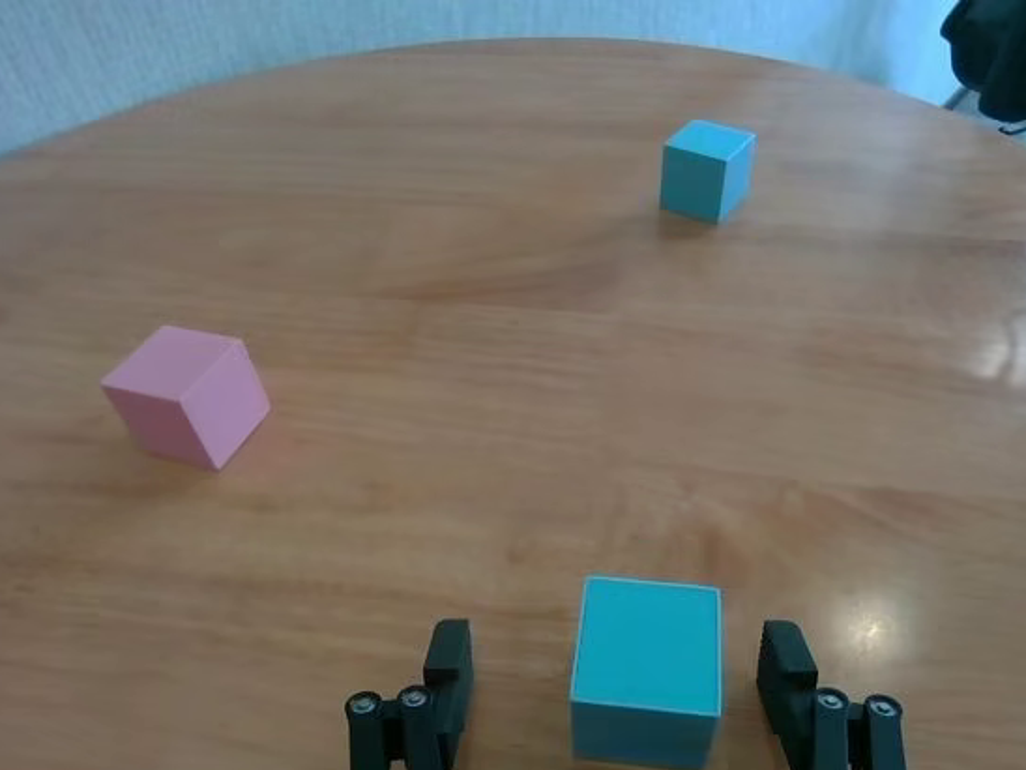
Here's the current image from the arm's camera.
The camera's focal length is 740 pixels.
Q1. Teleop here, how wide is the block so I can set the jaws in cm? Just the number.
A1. 3.0

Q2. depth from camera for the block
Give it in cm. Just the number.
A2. 14.8

